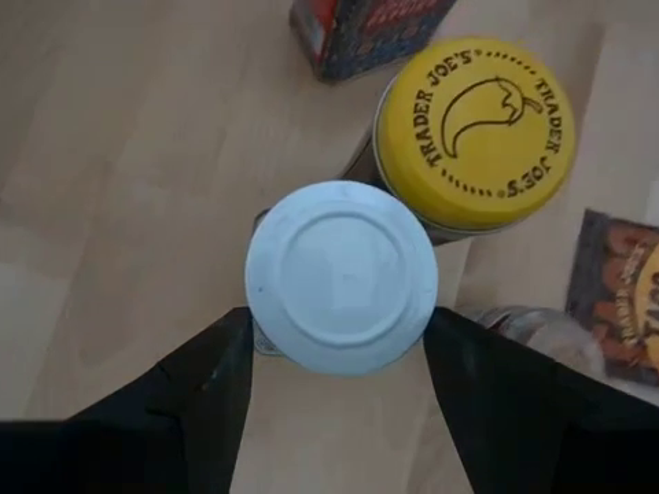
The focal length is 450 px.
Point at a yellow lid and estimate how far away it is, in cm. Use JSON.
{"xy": [477, 129], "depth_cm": 11.0}
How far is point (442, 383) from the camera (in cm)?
9.5
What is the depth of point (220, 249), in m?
0.208
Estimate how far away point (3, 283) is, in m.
0.197
